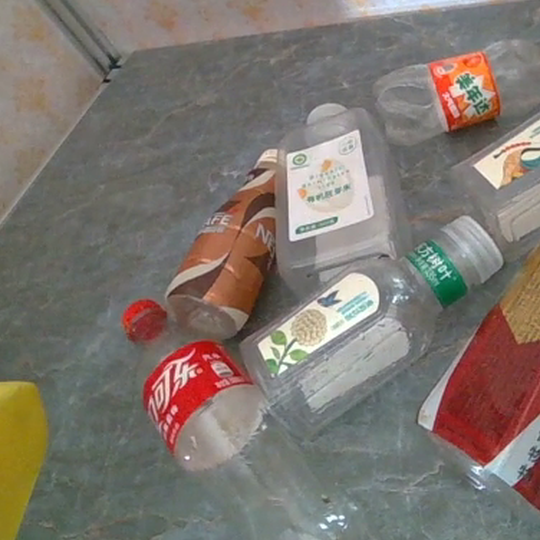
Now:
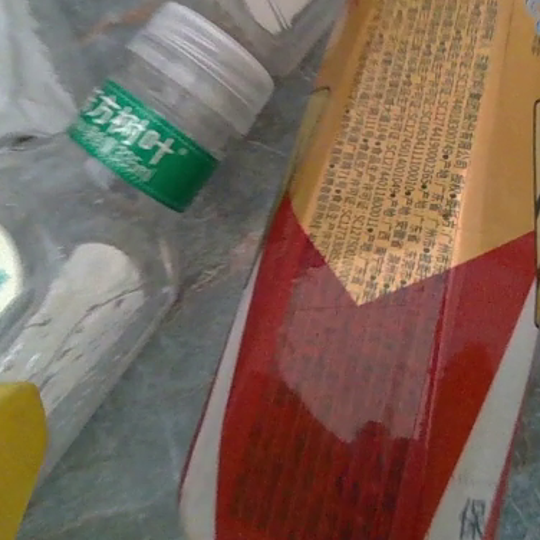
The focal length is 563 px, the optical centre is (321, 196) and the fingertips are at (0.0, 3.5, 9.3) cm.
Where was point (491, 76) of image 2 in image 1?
out of view
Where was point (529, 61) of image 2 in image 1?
out of view
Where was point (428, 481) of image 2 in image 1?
[529, 412]
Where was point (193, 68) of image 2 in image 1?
[470, 245]
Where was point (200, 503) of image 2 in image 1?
[433, 403]
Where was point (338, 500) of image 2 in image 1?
[490, 411]
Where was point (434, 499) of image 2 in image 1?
[529, 419]
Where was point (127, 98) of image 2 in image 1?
[437, 249]
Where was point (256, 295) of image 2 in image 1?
[477, 334]
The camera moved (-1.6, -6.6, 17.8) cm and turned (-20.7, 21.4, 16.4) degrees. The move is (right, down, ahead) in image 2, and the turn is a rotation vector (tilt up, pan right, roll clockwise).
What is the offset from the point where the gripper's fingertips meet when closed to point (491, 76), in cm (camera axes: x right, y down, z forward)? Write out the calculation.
In image 1: out of view, so can't triangulate
Estimated depth ≈ 11.2 cm
Right of the camera = (x - centre x) · depth / focal length = (491 - 321) · 11.2 / 563 = 3.4 cm
Down from the camera = (y - centre y) · depth / focal length = (76 - 196) · 11.2 / 563 = -2.4 cm
Offset = (right, down, depth) - fingertips = (3.4, -2.4, 11.2) - (0.0, 3.5, 9.3) = (3.4, -5.9, 1.9) cm
Between the fingers? no
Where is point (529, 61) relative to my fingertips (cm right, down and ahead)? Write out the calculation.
In image 1: out of view, so can't triangulate
Estimated depth ≈ 11.4 cm
Right of the camera = (x - centre x) · depth / focal length = (529 - 321) · 11.4 / 563 = 4.2 cm
Down from the camera = (y - centre y) · depth / focal length = (61 - 196) · 11.4 / 563 = -2.7 cm
Offset = (right, down, depth) - fingertips = (4.2, -2.7, 11.4) - (0.0, 3.5, 9.3) = (4.2, -6.2, 2.1) cm
Between the fingers? no
